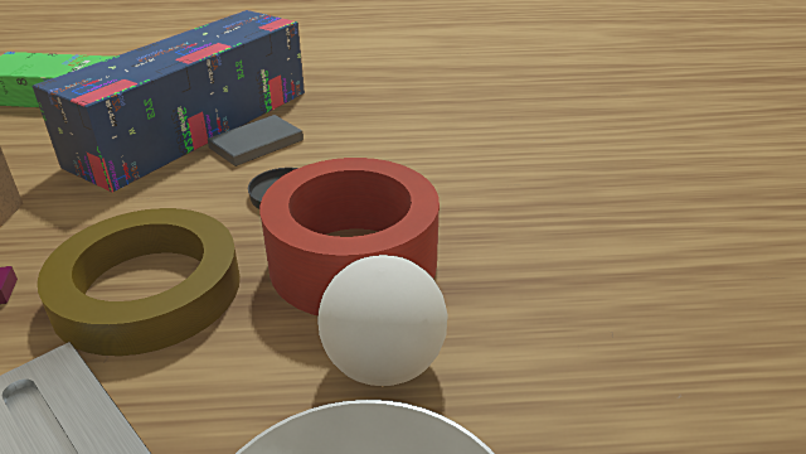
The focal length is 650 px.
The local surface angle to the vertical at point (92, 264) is 0 degrees.
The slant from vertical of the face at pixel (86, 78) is 90 degrees.
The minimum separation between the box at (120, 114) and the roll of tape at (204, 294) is 74 millimeters.
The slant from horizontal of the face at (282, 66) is 90 degrees.
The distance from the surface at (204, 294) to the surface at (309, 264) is 62 millimeters.
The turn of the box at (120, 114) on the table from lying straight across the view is 56 degrees.
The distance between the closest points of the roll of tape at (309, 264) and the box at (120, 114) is 151 millimeters.
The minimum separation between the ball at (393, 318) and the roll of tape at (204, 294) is 73 millimeters.
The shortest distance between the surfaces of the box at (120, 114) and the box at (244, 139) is 8 millimeters.
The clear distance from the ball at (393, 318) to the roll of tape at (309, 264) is 5 millimeters.
